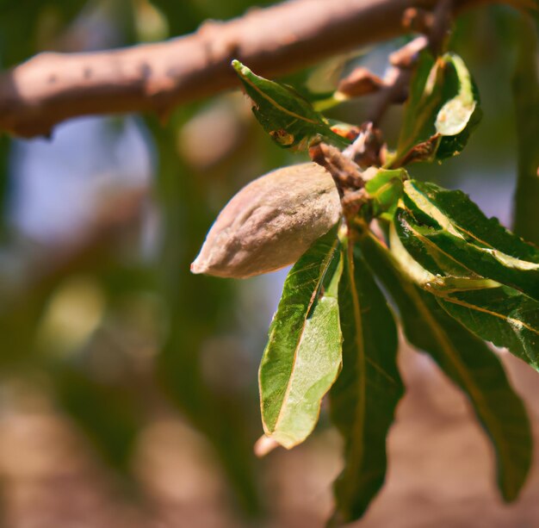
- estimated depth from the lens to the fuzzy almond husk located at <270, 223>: 0.24 m
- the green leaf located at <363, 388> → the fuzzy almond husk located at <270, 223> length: 0.06 m
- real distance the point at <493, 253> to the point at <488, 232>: 0.01 m
